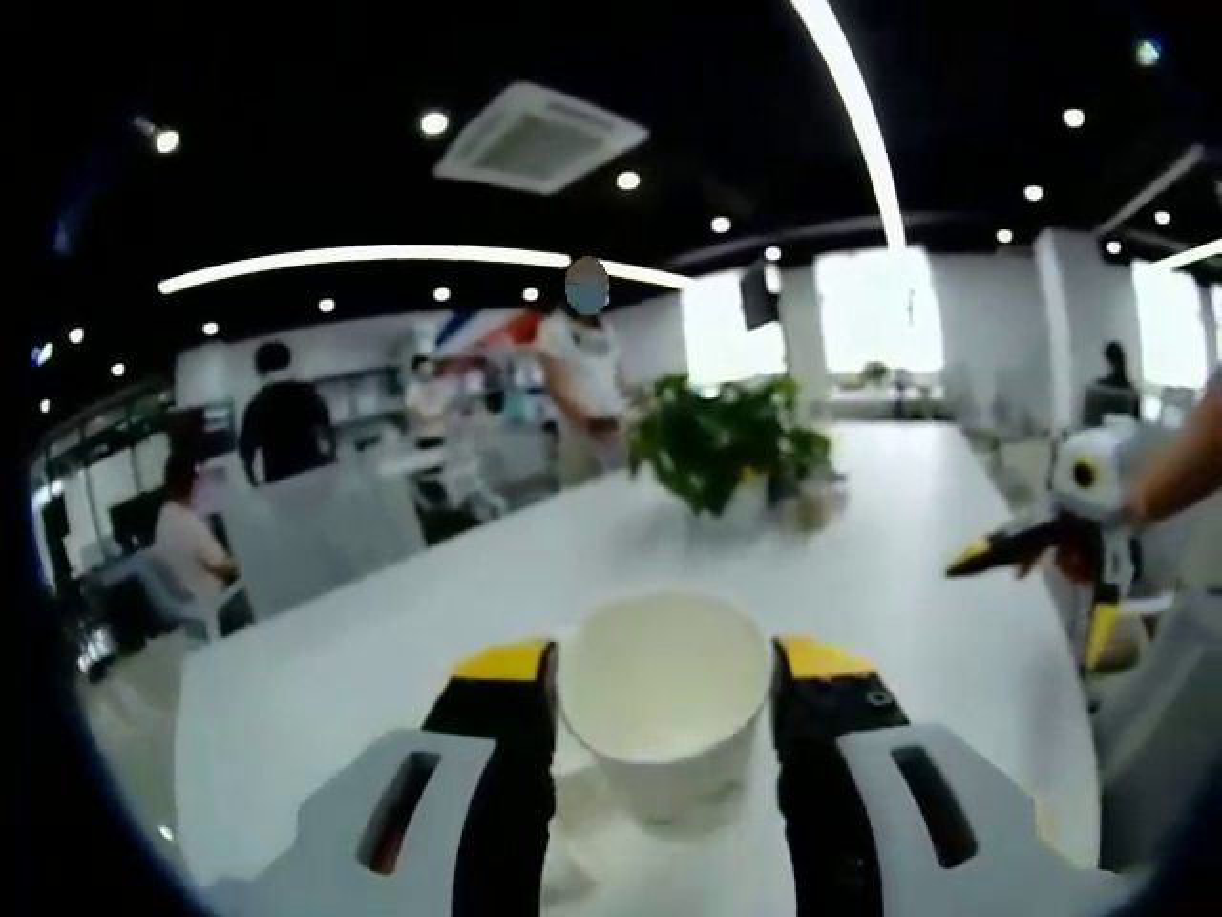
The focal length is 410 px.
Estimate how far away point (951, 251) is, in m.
3.509
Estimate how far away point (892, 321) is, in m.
4.275
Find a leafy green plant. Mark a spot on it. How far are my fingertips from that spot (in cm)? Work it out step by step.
Where the fingertips would meet: pixel (644, 626), depth ≈ 12.4 cm
Leafy green plant: pixel (707, 447), depth ≈ 67.0 cm
Forward = object depth − fingertip depth = 67.0 − 12.4 = 54.6 cm
Right of the fingertips ≈ 9.4 cm
Down from the fingertips ≈ -8.6 cm
Straight-line distance = √(forward² + right² + down²) = √(54.6² + 9.4² + (-8.6)²) = 56.1 cm
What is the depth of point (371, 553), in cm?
78.1
